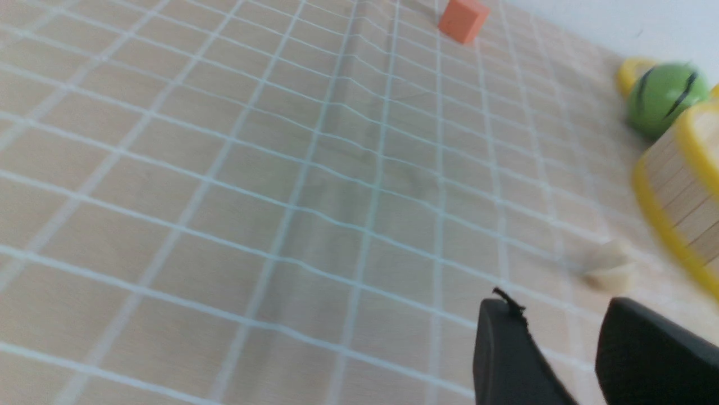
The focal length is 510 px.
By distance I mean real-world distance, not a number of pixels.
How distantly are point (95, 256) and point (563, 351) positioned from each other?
26.0 centimetres

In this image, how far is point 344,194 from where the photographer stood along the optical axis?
1.045 feet

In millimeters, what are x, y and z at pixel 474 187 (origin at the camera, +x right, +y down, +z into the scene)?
(86, -17, 389)

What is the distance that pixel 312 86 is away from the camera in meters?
0.392

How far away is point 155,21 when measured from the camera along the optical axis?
0.374 metres

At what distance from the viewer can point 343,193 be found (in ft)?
1.046

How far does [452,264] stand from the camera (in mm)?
317

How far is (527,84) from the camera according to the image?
58.2 cm

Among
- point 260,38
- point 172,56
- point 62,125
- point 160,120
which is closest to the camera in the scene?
point 62,125

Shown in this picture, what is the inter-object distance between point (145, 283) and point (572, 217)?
1.099ft

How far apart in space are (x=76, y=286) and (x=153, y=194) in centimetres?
6.4

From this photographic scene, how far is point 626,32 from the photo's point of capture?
0.702m

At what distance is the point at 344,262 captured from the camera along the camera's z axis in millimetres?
279

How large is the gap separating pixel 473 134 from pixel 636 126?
226 millimetres

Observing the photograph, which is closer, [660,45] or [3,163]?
[3,163]

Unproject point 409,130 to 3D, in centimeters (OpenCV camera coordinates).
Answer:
(3.7, -6.4, 40.8)

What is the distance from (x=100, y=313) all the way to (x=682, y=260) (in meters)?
0.414

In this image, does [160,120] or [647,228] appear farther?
[647,228]

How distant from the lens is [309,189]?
0.308 meters

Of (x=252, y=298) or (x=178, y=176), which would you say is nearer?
(x=252, y=298)

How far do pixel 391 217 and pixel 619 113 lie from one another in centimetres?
45.3

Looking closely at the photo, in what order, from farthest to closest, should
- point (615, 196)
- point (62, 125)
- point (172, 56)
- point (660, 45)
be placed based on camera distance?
1. point (660, 45)
2. point (615, 196)
3. point (172, 56)
4. point (62, 125)

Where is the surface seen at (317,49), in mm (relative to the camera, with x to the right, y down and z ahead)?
(-39, -138, 440)
